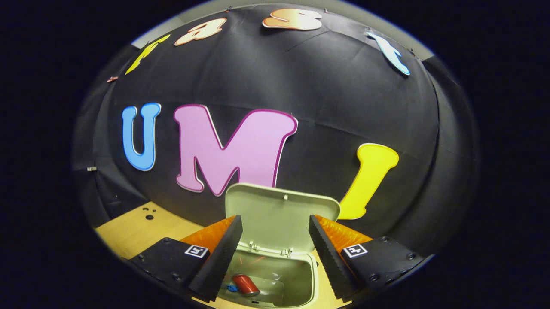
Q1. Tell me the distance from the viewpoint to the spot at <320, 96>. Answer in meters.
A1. 0.277

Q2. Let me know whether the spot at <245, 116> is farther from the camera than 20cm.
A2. Yes.

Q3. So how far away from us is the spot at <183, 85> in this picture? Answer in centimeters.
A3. 28.4

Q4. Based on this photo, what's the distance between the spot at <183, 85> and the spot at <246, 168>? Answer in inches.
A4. 13.5

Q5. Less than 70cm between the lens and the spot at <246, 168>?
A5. Yes.

